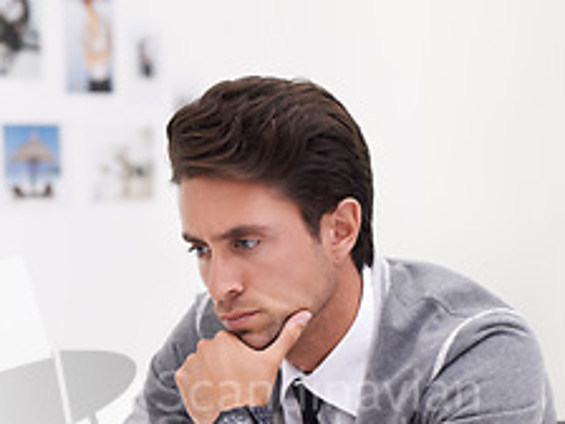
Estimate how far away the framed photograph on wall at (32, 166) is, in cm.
432.0
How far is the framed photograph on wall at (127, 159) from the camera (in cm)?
452.7
